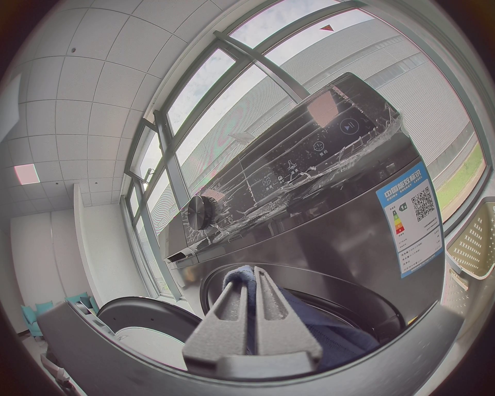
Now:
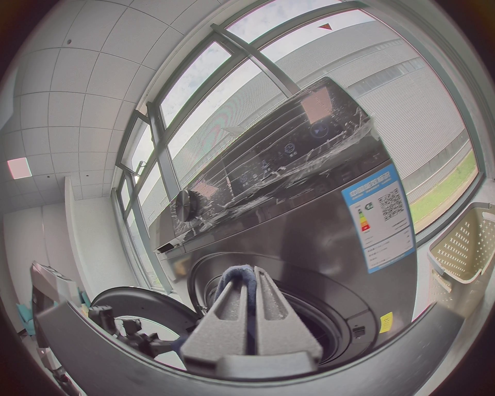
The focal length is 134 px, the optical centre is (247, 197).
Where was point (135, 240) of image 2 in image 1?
[144, 247]
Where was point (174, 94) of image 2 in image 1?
[180, 102]
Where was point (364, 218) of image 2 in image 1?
[398, 220]
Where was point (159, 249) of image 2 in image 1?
[170, 258]
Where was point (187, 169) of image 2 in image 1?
[195, 176]
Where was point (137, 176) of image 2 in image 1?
[145, 184]
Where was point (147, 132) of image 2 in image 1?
[154, 140]
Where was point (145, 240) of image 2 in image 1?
[155, 248]
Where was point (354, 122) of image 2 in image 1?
[384, 118]
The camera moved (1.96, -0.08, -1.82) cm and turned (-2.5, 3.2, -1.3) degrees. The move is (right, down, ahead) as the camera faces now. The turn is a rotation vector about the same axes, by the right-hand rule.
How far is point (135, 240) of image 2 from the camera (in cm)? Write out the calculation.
In image 1: (144, 247)
Lens distortion: too large to triangulate
Estimated depth ≈ 252.7 cm
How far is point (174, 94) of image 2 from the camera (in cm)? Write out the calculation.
In image 1: (180, 102)
Lens distortion: too large to triangulate
Estimated depth ≈ 138.9 cm
